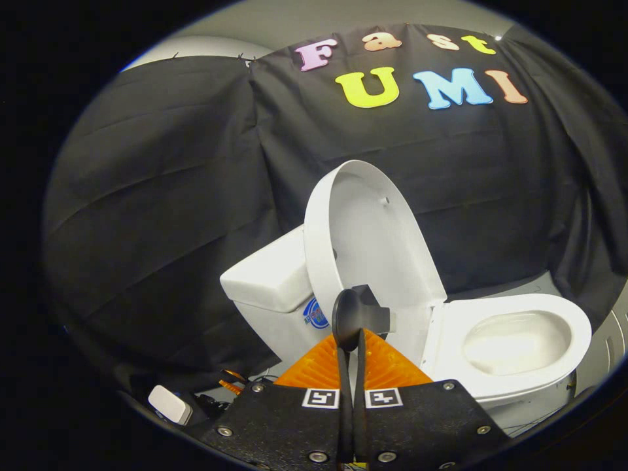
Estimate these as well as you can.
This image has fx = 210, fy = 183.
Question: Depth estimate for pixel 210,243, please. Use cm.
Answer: 81.0

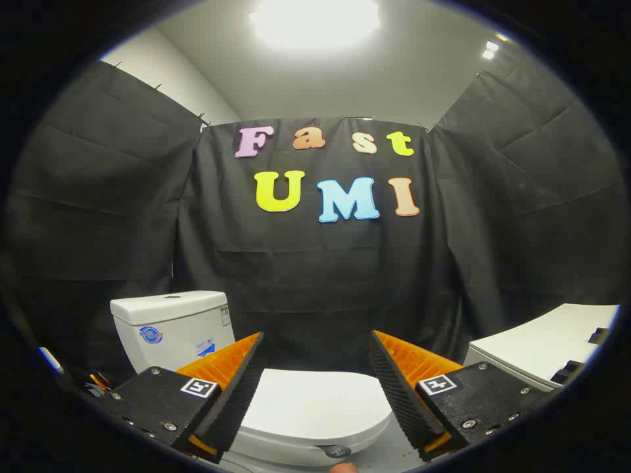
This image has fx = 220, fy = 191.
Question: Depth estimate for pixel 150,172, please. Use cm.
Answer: 94.8

